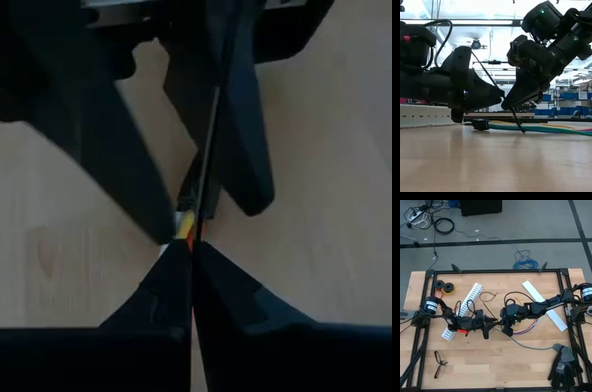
Compute the depth of point (324, 295) in camera coordinates. I need it in centimetres. -> It's roughly 14.3 centimeters from the lens.
How far is point (271, 249) from where the picture was taken, in centimetres? -> It's roughly 15.3 centimeters from the lens.
Point (136, 300) vs point (362, 61): is the first one nearer the camera? Yes or no? -> Yes.
